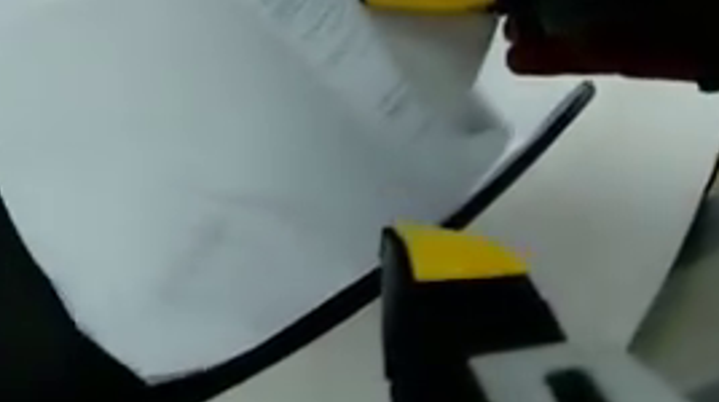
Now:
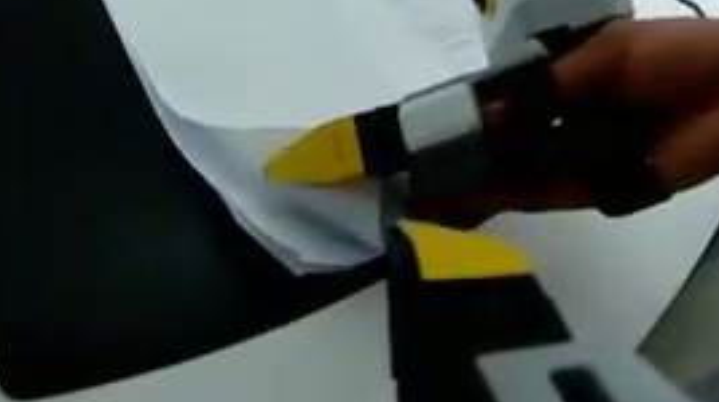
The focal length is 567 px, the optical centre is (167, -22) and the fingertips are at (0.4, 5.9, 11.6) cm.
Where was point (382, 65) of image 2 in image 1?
[265, 98]
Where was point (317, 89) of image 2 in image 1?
[185, 144]
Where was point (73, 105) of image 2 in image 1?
out of view
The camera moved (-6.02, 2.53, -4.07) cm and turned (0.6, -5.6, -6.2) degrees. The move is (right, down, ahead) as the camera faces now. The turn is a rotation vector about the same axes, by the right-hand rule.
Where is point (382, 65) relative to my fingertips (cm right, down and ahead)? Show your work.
Same point in image 1: (265, 98)
Lens distortion: too large to triangulate
Depth by eye ≈ 34.0 cm
Right of the camera ≈ 13.7 cm
Down from the camera ≈ 5.6 cm
From the fingertips = (right, down, depth) − fingertips = (13.7, 5.6, 34.0) − (0.4, 5.9, 11.6) = (13.3, -0.3, 22.4) cm
Between the fingers? no
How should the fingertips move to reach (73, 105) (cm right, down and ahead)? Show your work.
Same point in image 1: out of view, so can't triangulate
Depth by eye ≈ 30.1 cm
Right of the camera ≈ -5.1 cm
Down from the camera ≈ 7.0 cm
From the fingertips = (right, down, depth) − fingertips = (-5.1, 7.0, 30.1) − (0.4, 5.9, 11.6) = (-5.5, 1.1, 18.5) cm
Between the fingers? no
